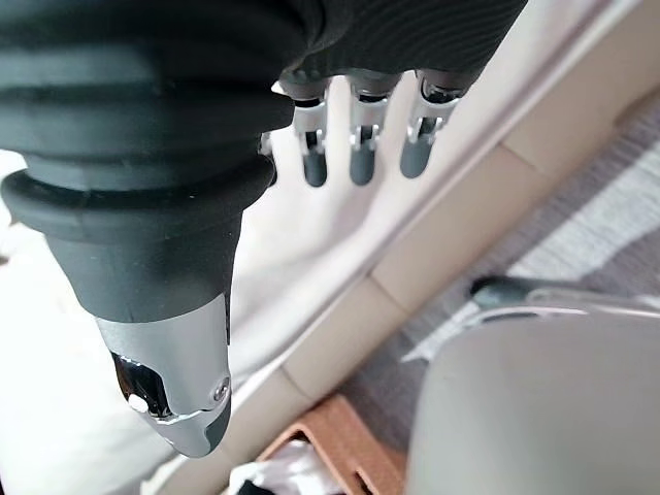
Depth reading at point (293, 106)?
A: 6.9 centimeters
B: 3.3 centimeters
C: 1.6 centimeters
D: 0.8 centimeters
A
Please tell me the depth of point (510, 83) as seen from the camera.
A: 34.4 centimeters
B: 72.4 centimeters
A
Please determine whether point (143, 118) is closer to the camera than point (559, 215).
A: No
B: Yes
B
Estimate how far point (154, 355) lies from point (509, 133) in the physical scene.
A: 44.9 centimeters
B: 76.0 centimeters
A
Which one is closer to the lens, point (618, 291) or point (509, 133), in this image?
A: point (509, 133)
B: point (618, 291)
A
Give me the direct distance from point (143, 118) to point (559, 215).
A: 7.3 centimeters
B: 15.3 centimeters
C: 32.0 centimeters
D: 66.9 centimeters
D
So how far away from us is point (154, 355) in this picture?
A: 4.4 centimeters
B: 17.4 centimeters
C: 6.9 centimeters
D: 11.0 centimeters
C
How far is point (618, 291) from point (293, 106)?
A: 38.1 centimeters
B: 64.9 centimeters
B
